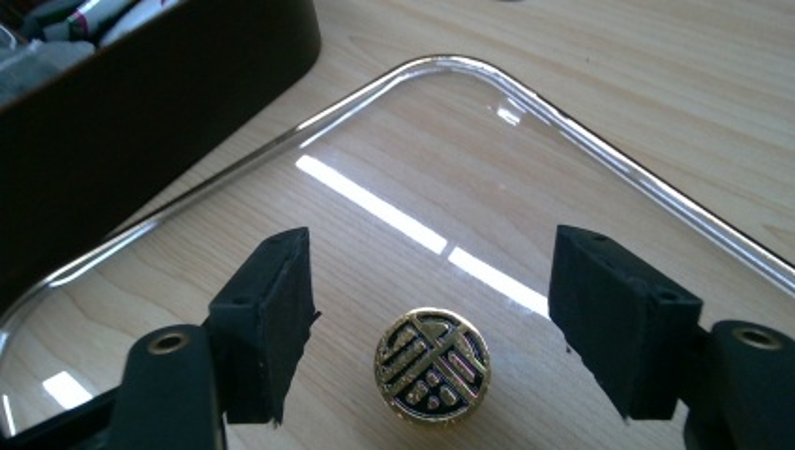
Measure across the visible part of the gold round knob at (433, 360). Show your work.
True span ≈ 3.2 cm
Edges: (433, 310), (433, 422)
Span in pixels = 422 − 310 = 112 px
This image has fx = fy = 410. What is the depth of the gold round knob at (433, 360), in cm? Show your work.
Depth = focal length × true span / span in pixels = 410 × 3.2 / 112 = 11.7 cm
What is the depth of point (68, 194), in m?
0.152
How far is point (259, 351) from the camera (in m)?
0.067
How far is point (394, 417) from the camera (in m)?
0.134
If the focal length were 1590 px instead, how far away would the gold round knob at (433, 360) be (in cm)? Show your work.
Depth = focal length × true span / span in pixels = 1590 × 3.2 / 112 = 45.4 cm
